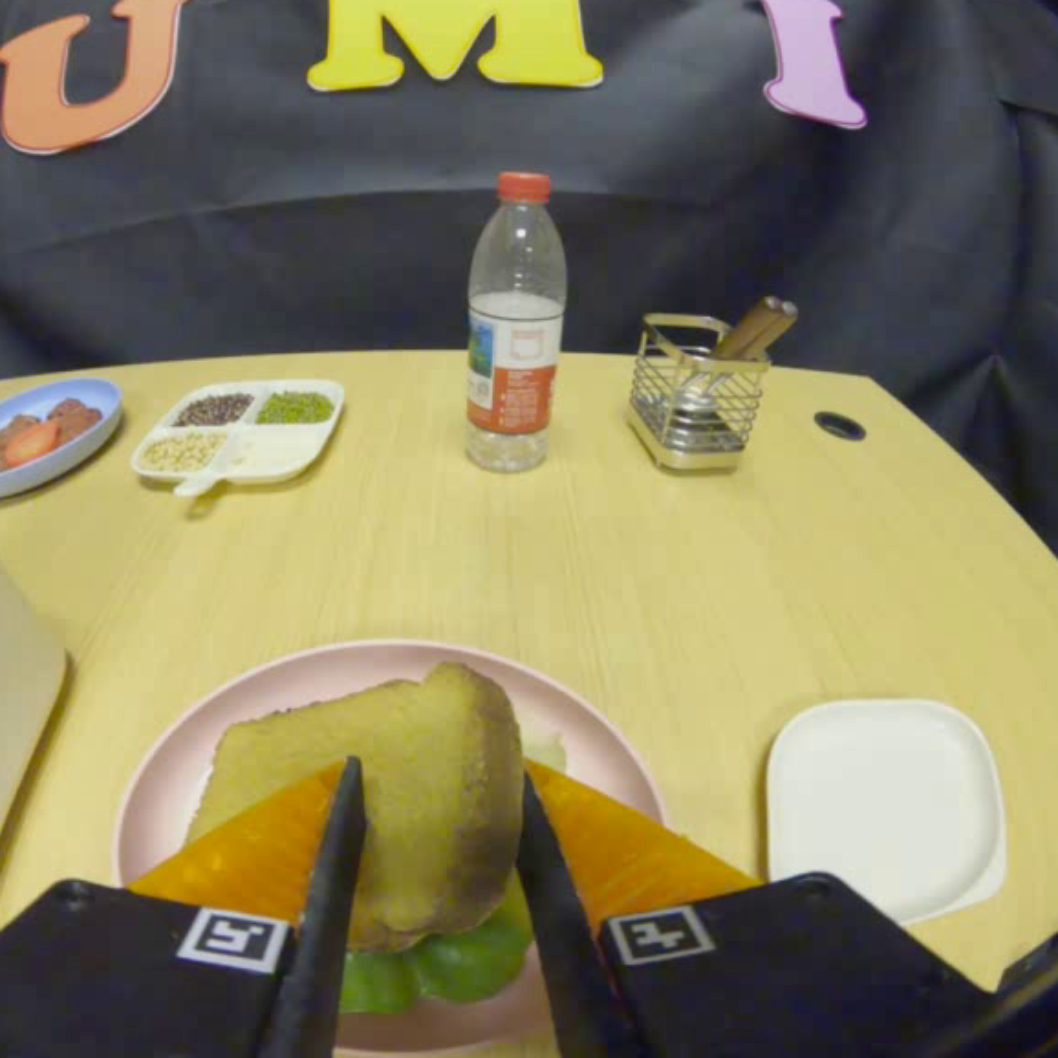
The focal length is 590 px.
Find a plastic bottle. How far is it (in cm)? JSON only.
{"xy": [517, 288], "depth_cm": 34.3}
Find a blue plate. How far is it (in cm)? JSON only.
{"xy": [86, 388], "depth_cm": 52.7}
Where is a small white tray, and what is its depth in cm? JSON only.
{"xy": [883, 782], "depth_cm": 19.3}
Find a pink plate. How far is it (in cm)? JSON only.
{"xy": [337, 669], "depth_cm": 25.6}
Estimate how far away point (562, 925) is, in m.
0.070
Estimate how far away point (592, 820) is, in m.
0.105
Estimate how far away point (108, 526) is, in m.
0.381
